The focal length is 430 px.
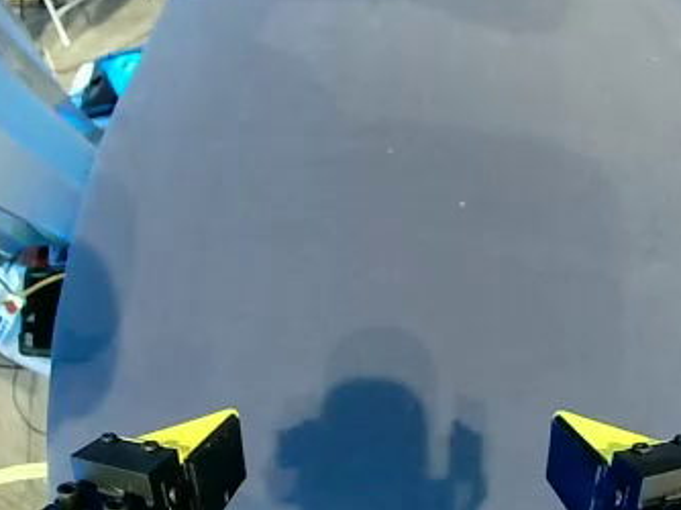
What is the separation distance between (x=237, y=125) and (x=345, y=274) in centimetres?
14.8

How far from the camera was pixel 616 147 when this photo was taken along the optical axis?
281 mm

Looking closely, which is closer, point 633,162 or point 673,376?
point 673,376

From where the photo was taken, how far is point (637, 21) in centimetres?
31.3

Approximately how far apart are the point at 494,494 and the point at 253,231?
0.24m

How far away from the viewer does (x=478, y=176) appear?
28.7cm

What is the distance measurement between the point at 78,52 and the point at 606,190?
6.484 ft

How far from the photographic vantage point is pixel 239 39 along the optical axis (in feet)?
1.13

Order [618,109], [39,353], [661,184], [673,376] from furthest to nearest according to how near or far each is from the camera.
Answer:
1. [39,353]
2. [618,109]
3. [661,184]
4. [673,376]

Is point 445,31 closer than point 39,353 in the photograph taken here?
Yes

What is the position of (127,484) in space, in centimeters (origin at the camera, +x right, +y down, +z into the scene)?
(-4.3, 4.3, 6.7)

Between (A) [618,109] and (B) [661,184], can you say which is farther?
(A) [618,109]

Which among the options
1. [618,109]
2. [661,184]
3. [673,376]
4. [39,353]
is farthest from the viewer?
[39,353]

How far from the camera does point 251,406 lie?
0.26 meters

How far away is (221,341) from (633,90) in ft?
1.28

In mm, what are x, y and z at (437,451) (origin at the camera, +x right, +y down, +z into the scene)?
(58, 123, 244)

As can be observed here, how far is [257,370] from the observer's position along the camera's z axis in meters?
0.27

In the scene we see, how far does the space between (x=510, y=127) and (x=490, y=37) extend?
3.72 inches

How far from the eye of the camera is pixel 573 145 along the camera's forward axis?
285mm

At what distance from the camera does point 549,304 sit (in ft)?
0.85

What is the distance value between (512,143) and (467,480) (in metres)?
0.24

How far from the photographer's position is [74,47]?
1470 mm

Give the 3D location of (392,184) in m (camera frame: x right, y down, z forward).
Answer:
(0.035, -0.049, 0.292)
